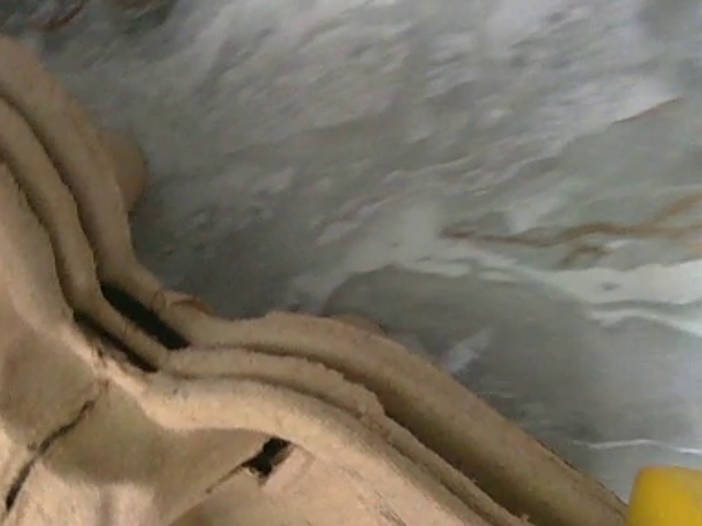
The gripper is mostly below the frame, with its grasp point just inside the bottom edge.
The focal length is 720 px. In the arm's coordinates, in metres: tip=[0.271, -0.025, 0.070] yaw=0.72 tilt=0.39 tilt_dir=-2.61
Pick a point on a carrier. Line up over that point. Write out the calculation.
Carrier: pixel (72, 400)
Spot straight below the gripper: (407, 310)
Offset right in the picture ≈ -0.038 m
Offset up in the picture ≈ 0.005 m (measured parallel to the ground, though from here the point appears below the landing spot)
Picture right, in the arm's axes = (cos(yaw), sin(yaw)) = (cos(0.72), sin(0.72)) = (0.752, 0.659)
Picture up, in the arm's axes = (-sin(yaw), cos(yaw)) = (-0.659, 0.752)
Move = offset right × picture right + offset up × picture up = -0.038 × (0.752, 0.659) + 0.005 × (-0.659, 0.752) = (-0.032, -0.021) m
New position = tip + move = (0.271, -0.025) + (-0.032, -0.021) = (0.239, -0.046) m
Length of the move = √((-0.032)² + (-0.021)²) = 0.038 m
Lined up already (within 0.02 m)? 0.038 ≥ 0.02, so no
